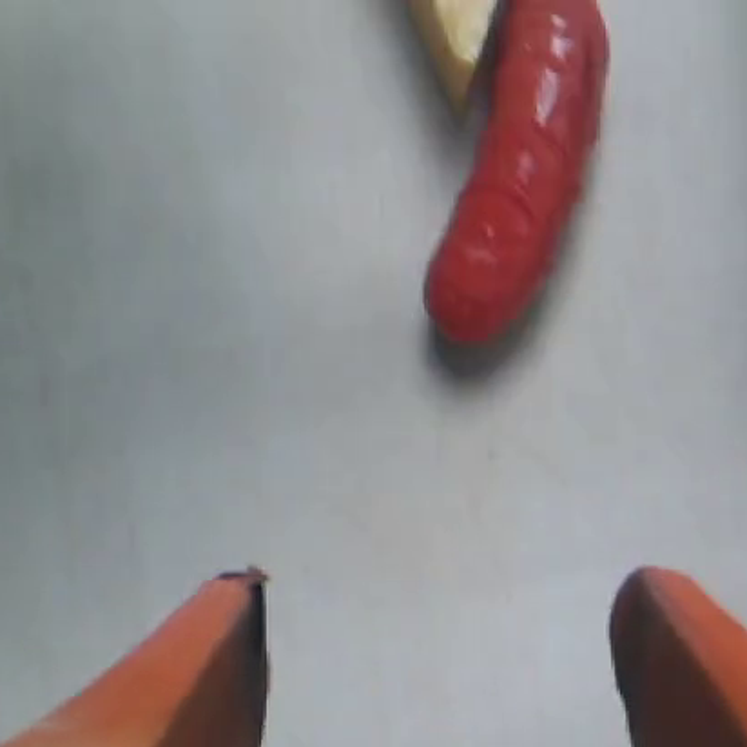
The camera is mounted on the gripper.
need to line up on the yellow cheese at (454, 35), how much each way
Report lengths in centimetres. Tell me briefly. Just 0.2 cm to the right and 7.8 cm up.
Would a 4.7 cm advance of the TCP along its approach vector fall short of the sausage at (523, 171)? Yes.
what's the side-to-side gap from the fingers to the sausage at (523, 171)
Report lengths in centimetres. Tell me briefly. Should be 1.7 cm to the right.
